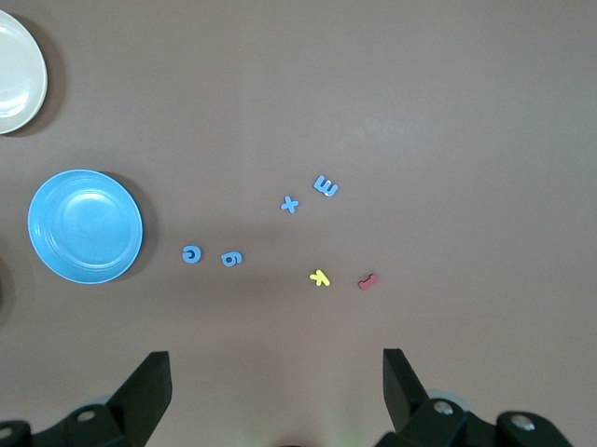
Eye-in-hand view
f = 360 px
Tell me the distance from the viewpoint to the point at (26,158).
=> about 61.9 centimetres
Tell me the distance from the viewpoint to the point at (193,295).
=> about 64.9 centimetres
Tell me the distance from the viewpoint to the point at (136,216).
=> about 61.2 centimetres
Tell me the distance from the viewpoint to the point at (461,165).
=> about 60.1 centimetres
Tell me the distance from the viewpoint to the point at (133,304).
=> about 65.4 centimetres
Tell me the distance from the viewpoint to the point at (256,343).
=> about 65.9 centimetres
